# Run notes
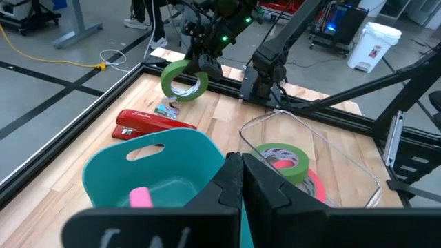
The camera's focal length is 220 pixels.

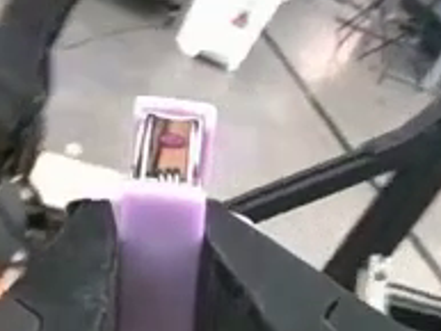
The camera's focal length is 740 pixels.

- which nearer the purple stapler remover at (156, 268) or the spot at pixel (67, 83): The purple stapler remover at (156, 268).
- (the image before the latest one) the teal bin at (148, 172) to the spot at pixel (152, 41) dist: 8.3 ft.
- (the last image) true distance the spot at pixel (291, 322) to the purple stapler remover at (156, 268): 0.1 ft.
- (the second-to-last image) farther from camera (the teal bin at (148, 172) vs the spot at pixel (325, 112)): The spot at pixel (325, 112).
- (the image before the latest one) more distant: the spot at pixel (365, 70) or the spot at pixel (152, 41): The spot at pixel (365, 70).
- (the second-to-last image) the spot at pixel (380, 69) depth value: 11.4 ft.
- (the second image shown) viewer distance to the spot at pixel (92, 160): 8.3 ft.
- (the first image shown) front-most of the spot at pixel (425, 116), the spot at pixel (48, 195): The spot at pixel (48, 195).
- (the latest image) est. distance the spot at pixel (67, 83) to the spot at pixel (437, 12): 10.6 ft.
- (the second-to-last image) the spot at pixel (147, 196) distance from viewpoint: 1.0 ft.
